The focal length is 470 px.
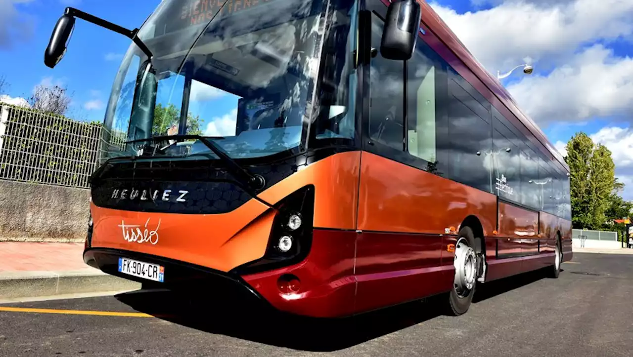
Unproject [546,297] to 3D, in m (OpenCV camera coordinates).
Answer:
(3.76, 1.94, 7.66)

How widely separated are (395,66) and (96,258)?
119 inches

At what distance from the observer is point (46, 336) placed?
3.51 metres

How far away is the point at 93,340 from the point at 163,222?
3.35 feet

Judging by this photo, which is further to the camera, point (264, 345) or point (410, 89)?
point (410, 89)

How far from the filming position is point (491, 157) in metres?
6.38

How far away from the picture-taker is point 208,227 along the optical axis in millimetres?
3236

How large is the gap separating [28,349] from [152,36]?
268 centimetres

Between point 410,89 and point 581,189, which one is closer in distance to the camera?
point 410,89

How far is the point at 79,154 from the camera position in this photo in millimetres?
9633

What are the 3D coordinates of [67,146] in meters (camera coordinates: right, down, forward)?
(-4.99, -0.64, 9.41)

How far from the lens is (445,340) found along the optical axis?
4.14 m

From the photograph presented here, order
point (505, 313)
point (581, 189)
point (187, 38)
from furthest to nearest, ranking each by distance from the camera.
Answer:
1. point (581, 189)
2. point (505, 313)
3. point (187, 38)

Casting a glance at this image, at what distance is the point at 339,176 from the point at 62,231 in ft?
26.0

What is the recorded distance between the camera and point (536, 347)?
4.12 metres

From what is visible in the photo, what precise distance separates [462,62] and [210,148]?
3644mm

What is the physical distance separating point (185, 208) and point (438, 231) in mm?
2510

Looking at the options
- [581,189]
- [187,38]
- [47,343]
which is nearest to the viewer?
[47,343]

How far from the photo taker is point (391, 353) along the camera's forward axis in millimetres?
3594

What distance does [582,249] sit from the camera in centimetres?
3981

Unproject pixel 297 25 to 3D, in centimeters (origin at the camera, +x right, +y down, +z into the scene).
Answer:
(-14, -114, 350)

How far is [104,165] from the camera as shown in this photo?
4094mm

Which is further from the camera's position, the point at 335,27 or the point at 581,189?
the point at 581,189
